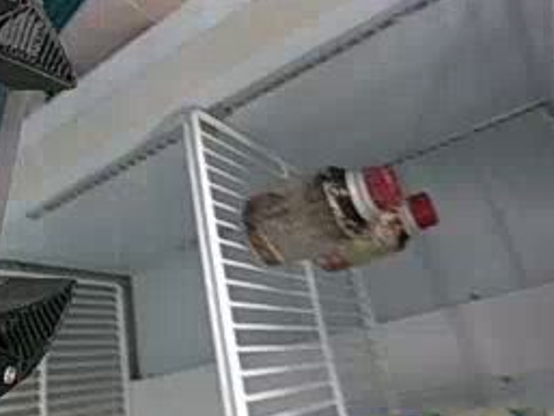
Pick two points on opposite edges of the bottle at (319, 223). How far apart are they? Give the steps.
Physical span ≈ 12.6 cm
Edges: (254, 247), (402, 195)
Apparent span = √((402 - 254)² + (247 - 195)²) = 157 px
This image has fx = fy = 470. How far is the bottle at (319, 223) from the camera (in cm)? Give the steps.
Distance = focal length × physical span / apparent span = 470 × 12.6 / 157 = 37.7 cm
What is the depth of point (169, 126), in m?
0.449
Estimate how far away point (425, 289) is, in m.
0.588
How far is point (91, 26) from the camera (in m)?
1.291
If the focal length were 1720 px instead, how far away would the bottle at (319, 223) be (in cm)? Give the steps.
Distance = focal length × physical span / apparent span = 1720 × 12.6 / 157 = 138.0 cm
